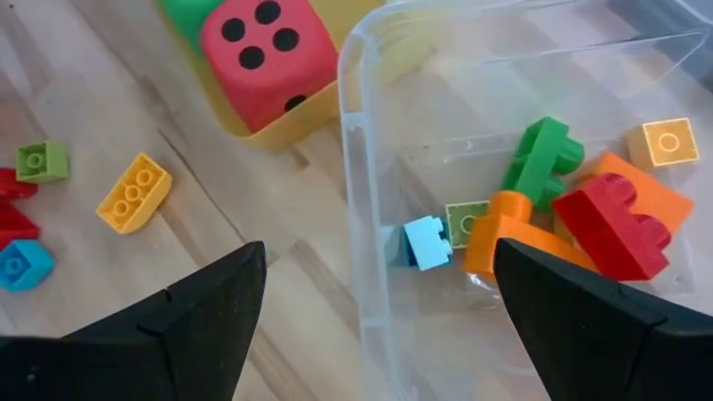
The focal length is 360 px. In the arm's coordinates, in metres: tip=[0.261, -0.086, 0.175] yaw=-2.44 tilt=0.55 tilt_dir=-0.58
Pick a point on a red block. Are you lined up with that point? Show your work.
Red block: at (622, 238)
Spot straight below the gripper: (406, 261)
Gap right in the image ≈ 0.127 m
Gap up in the image ≈ 0.013 m
Image right, in the arm's axes = (cos(yaw), sin(yaw)) = (cos(-2.44), sin(-2.44)) = (-0.764, -0.645)
Image up, in the arm's axes = (-sin(yaw), cos(yaw)) = (0.645, -0.764)
Move = gap right × image right + gap up × image up = 0.127 × (-0.764, -0.645) + 0.013 × (0.645, -0.764) = (-0.089, -0.092) m
Target = tip + move = (0.261, -0.086) + (-0.089, -0.092) = (0.172, -0.178) m
Length of the move = √((-0.089)² + (-0.092)²) = 0.128 m
Lined up (within 0.02 m)? 0.128 ≥ 0.02, so no
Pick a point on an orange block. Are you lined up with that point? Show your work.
Orange block: at (506, 222)
Spot straight below the gripper: (406, 261)
Gap right in the image ≈ 0.065 m
Gap up in the image ≈ 0.025 m
Image right, in the arm's axes = (cos(yaw), sin(yaw)) = (cos(-2.44), sin(-2.44)) = (-0.764, -0.645)
Image up, in the arm's axes = (-sin(yaw), cos(yaw)) = (0.645, -0.764)
Move = gap right × image right + gap up × image up = 0.065 × (-0.764, -0.645) + 0.025 × (0.645, -0.764) = (-0.034, -0.061) m
Target = tip + move = (0.261, -0.086) + (-0.034, -0.061) = (0.227, -0.147) m
Length of the move = √((-0.034)² + (-0.061)²) = 0.070 m
Lined up (within 0.02 m)? 0.070 ≥ 0.02, so no
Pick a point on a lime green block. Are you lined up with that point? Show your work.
Lime green block: at (461, 212)
Spot straight below the gripper: (406, 261)
Gap right in the image ≈ 0.041 m
Gap up in the image ≈ 0.035 m
Image right, in the arm's axes = (cos(yaw), sin(yaw)) = (cos(-2.44), sin(-2.44)) = (-0.764, -0.645)
Image up, in the arm's axes = (-sin(yaw), cos(yaw)) = (0.645, -0.764)
Move = gap right × image right + gap up × image up = 0.041 × (-0.764, -0.645) + 0.035 × (0.645, -0.764) = (-0.009, -0.053) m
Target = tip + move = (0.261, -0.086) + (-0.009, -0.053) = (0.252, -0.139) m
Length of the move = √((-0.009)² + (-0.053)²) = 0.054 m
Lined up (within 0.02 m)? 0.054 ≥ 0.02, so no
